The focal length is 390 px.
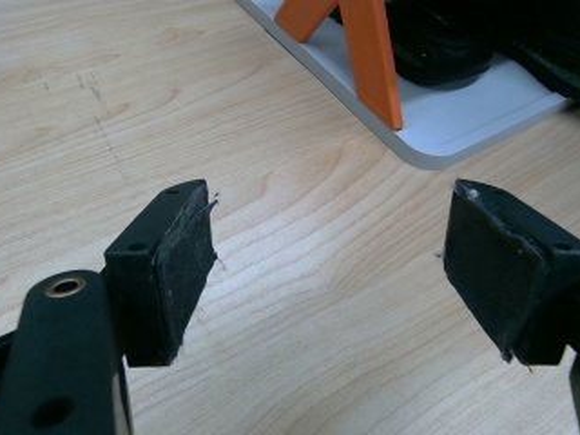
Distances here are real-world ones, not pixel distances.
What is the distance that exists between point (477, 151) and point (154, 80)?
0.218m

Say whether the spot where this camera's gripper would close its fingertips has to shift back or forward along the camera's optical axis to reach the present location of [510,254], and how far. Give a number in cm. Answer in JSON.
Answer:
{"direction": "back", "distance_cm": 2.8}

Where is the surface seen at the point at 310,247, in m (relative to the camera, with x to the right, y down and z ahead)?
(0.011, 0.015, 0.197)

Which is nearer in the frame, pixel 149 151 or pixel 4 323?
pixel 4 323

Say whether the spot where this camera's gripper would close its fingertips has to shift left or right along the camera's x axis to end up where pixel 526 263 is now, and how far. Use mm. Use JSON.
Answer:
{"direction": "right", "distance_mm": 38}

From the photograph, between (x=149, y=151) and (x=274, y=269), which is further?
(x=149, y=151)

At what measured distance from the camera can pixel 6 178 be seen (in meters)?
0.214

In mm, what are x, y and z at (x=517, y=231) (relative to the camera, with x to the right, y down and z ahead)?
(47, 3, 79)

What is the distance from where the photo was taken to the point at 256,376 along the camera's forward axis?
16.0 cm

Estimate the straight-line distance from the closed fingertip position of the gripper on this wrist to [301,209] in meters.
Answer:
0.104

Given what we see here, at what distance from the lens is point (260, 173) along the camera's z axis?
0.740 feet

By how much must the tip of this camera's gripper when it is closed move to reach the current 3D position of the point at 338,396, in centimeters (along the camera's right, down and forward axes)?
(1.1, 7.6, 4.9)

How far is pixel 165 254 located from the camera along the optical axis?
3.06 inches

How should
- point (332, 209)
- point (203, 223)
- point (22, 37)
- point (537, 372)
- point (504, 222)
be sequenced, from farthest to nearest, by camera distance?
point (22, 37), point (332, 209), point (537, 372), point (203, 223), point (504, 222)

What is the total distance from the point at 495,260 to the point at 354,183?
143mm

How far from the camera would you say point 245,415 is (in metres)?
0.150

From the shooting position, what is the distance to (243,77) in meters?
0.280

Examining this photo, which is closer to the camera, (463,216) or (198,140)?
(463,216)

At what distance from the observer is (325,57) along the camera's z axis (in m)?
0.279

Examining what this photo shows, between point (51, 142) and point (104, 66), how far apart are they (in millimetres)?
78

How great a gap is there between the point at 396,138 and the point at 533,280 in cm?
17.4

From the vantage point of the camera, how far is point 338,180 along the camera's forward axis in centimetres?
22.5

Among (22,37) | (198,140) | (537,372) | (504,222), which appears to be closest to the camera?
(504,222)

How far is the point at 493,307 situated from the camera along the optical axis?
85 millimetres

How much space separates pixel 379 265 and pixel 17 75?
0.875 feet

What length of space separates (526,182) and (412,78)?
0.101m

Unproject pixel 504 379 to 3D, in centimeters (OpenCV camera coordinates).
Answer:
(9.1, 6.9, 16.3)
